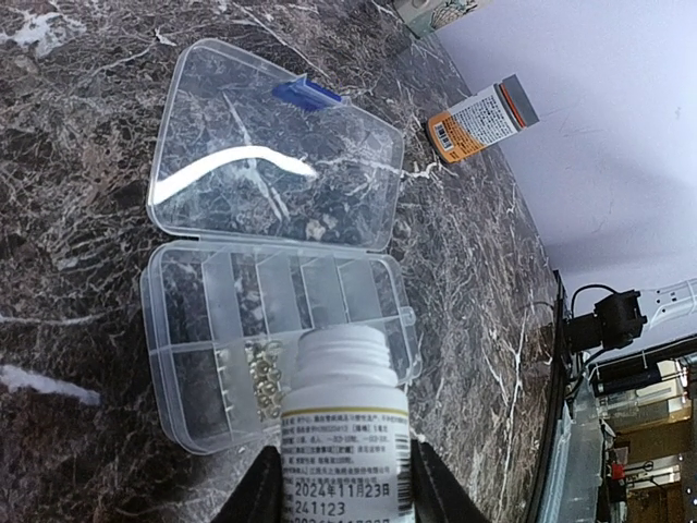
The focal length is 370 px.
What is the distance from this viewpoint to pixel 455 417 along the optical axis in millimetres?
230

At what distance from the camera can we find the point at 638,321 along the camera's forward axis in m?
0.459

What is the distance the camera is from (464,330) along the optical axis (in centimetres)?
27.6

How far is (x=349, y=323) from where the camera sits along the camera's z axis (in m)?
0.179

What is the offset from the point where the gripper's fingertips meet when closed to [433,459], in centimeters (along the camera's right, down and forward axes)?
(2.0, -0.7, -1.3)

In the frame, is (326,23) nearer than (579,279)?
Yes

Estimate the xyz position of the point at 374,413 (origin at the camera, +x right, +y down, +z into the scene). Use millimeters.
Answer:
(8, 34, 79)

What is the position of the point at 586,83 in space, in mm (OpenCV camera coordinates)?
(489, -355, 569)

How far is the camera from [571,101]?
23.62 inches

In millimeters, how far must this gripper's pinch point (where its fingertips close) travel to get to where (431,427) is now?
133

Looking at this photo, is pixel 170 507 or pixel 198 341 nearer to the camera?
pixel 170 507

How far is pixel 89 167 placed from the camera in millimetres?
106

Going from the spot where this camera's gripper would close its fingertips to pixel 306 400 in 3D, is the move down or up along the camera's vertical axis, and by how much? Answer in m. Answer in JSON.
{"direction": "up", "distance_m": 0.022}

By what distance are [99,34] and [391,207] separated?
7.91 inches

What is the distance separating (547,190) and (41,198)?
82.1cm

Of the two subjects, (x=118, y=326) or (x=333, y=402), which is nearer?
(x=333, y=402)

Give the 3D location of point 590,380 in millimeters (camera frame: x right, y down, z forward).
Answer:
(615, 288, 741)

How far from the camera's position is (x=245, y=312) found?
139 mm

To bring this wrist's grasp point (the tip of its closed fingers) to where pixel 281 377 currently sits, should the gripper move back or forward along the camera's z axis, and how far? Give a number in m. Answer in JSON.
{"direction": "forward", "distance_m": 0.049}

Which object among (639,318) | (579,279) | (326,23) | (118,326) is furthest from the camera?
(579,279)

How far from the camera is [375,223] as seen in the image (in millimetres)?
226

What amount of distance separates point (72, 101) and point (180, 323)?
0.092m

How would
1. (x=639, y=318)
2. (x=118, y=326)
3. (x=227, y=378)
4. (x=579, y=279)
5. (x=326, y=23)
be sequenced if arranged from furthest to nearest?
(x=579, y=279) → (x=639, y=318) → (x=326, y=23) → (x=227, y=378) → (x=118, y=326)

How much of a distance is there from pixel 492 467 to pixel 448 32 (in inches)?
30.34

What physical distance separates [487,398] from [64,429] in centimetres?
28.5

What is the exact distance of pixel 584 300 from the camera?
747 mm

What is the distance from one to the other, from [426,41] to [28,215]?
0.610 meters
